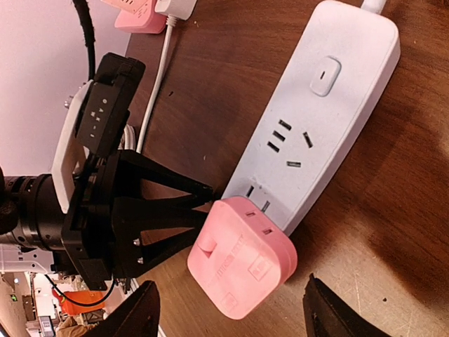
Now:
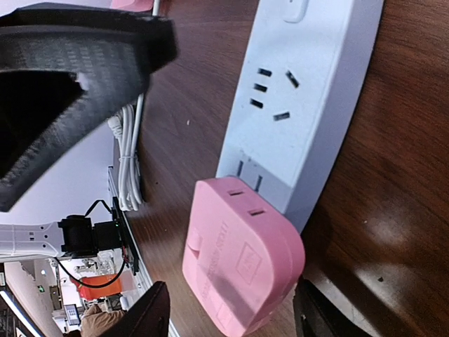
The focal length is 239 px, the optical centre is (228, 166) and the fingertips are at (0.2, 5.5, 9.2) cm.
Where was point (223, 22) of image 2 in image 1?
[249, 68]
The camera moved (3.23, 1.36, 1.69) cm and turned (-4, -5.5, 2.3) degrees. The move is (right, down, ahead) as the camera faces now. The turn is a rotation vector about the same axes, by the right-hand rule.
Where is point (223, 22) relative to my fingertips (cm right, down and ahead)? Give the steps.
Match in image 1: (249, 68)
Lens distortion: significant, but it mostly cancels in the depth
Corrected for the turn = (249, 68) rotated by (4, 5.5, -2.3) degrees = (269, 45)
Parallax in x = 269 - 223 = 46 px
Pixels from centre = 269 - 228 = 41 px
Depth = (focal length * move right - pixels from centre * move ahead) / parallax = (239 * 3.23 - 41 * 1.69) / 46 = (771.97 - 69.29) / 46 = 702.68 / 46 = 15.3 cm
Right of the camera ~ -0.3 cm
Down from the camera ~ -10.6 cm
Offset = (right, down, depth) - fingertips = (-0.3, -10.6, 15.3) - (0.2, 5.5, 9.2) = (-0.5, -16.1, 6.1) cm
Between the fingers? no
